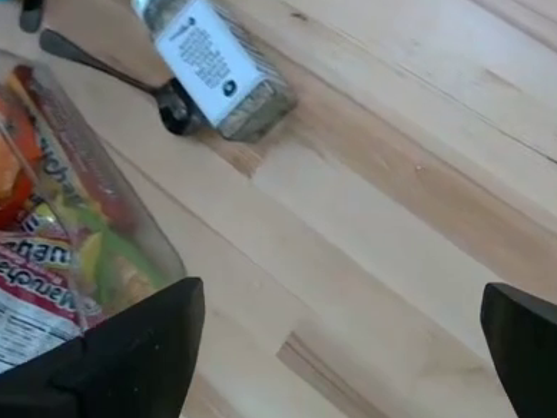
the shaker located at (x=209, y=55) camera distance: 266 mm.
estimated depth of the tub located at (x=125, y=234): 329 mm.
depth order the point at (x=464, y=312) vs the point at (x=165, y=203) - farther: The point at (x=165, y=203).
